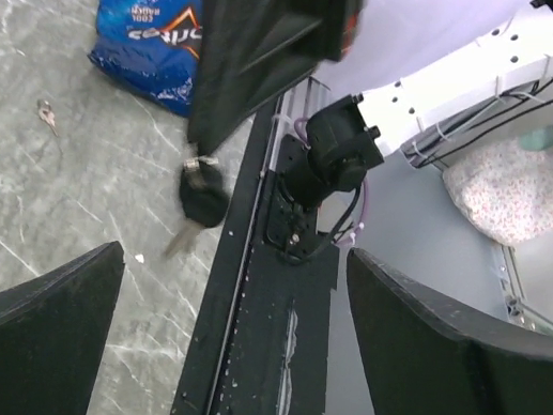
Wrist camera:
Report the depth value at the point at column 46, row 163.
about 38.7 cm
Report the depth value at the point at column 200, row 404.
about 36.3 cm
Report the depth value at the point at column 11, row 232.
about 33.8 cm
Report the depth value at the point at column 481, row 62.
about 41.9 cm
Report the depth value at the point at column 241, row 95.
about 17.3 cm
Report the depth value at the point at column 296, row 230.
about 52.6 cm
